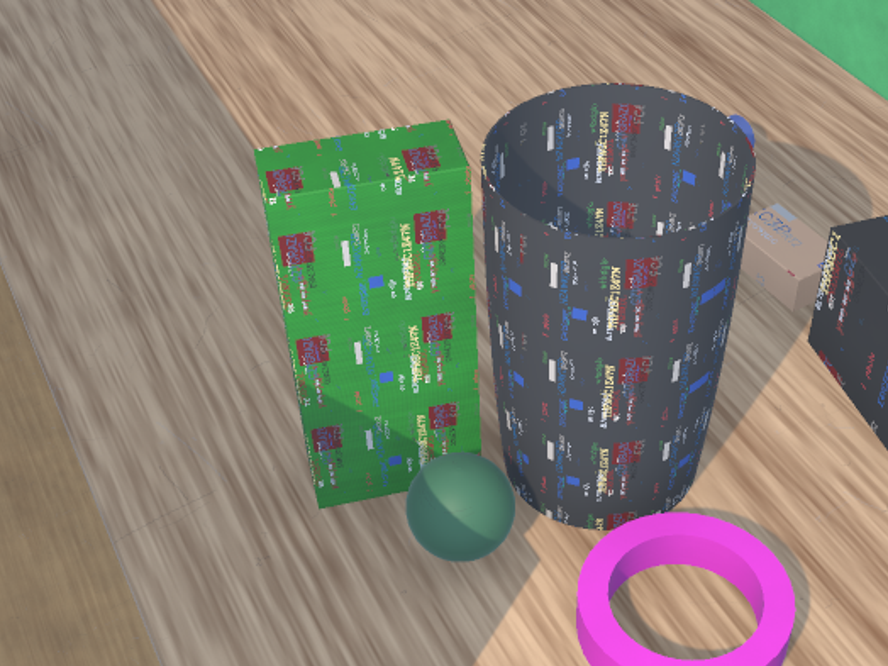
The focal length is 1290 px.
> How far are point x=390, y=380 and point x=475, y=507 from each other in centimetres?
8
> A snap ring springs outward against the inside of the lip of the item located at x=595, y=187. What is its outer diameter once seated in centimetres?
12
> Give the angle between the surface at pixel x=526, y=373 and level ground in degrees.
88
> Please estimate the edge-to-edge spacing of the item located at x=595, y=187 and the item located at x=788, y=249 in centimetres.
12
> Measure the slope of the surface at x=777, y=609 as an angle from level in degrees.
0
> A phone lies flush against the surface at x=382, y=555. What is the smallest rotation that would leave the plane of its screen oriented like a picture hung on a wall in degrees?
90
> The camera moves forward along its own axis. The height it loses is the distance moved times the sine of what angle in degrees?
41
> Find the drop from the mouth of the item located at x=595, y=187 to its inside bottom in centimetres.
20
